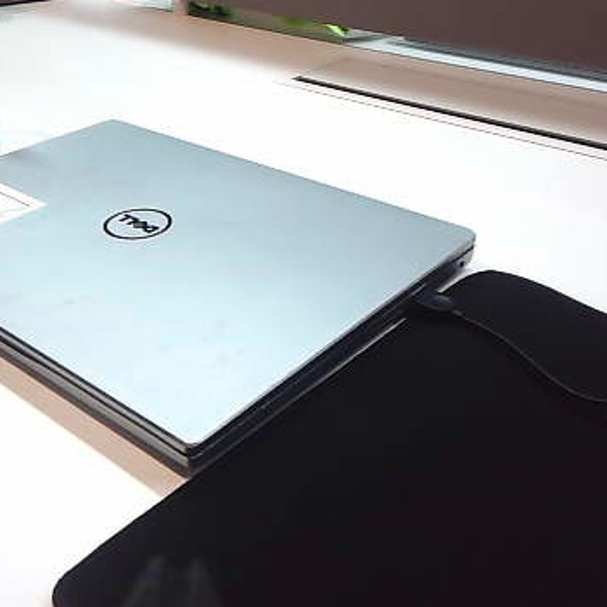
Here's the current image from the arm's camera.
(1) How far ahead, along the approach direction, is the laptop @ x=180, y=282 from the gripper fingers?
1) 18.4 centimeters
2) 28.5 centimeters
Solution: 2
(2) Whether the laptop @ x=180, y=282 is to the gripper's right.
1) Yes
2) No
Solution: 2
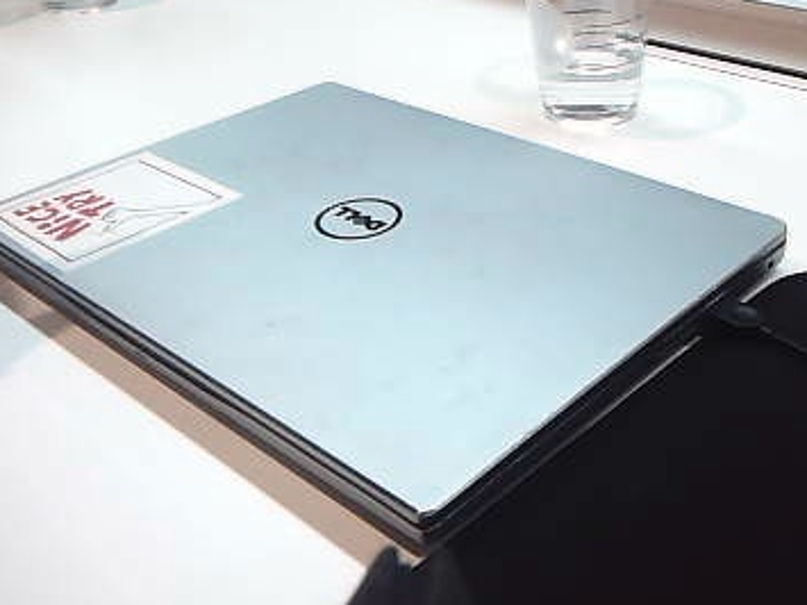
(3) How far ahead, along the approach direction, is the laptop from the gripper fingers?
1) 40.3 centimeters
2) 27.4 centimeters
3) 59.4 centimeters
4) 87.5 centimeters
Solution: 2
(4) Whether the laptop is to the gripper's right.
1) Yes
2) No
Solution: 2
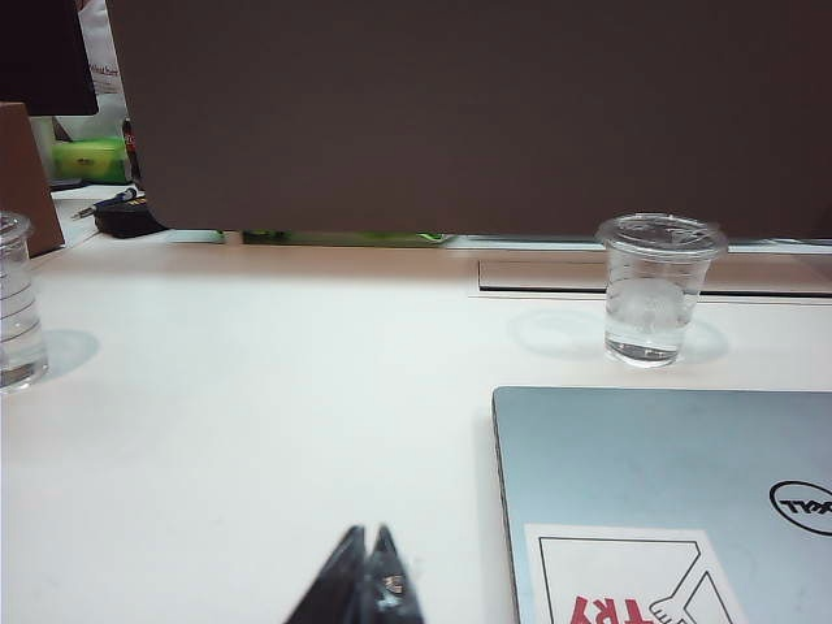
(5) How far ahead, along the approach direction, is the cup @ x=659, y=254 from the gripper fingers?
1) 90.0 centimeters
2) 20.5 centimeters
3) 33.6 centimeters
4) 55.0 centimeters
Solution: 3
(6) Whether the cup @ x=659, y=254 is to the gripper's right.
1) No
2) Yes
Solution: 2
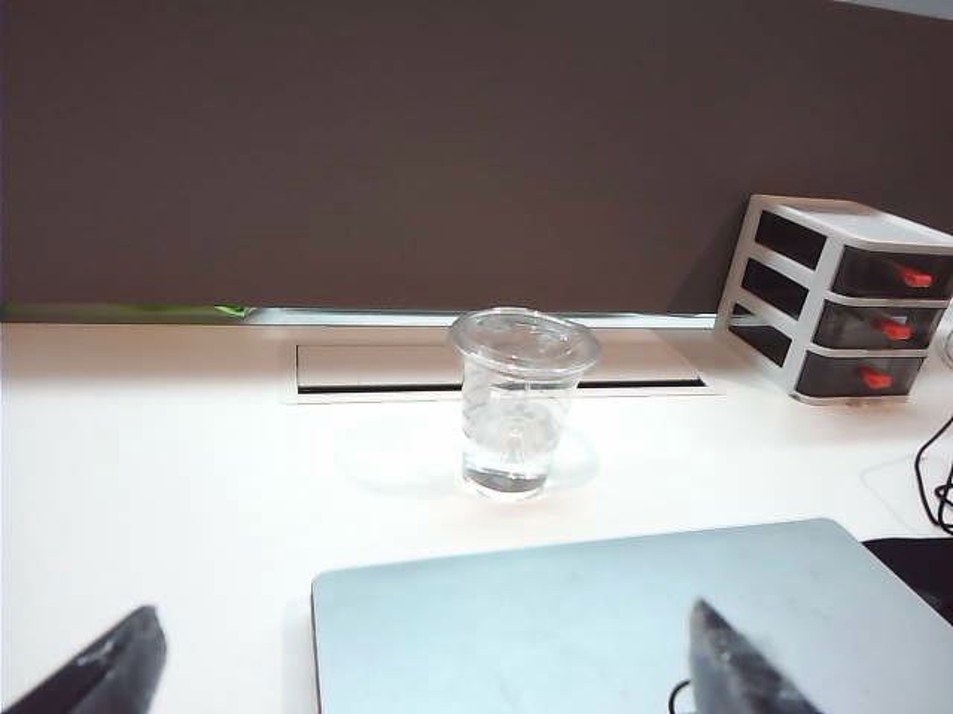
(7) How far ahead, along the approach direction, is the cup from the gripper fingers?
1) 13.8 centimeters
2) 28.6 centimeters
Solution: 2
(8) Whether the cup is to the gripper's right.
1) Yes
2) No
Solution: 1
